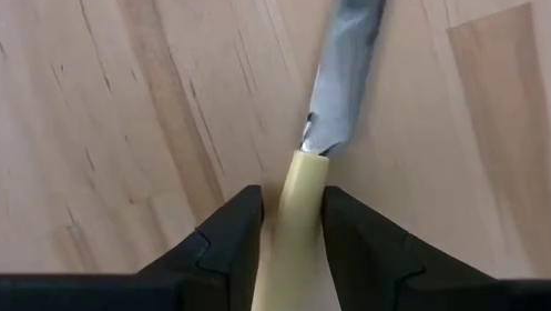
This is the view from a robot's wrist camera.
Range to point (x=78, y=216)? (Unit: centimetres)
8.6

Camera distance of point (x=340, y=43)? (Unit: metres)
0.090

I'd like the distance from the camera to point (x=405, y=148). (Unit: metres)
0.096

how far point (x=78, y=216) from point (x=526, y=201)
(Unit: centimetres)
12.0

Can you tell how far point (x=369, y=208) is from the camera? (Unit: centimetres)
9.0

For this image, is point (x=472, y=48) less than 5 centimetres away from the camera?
nope

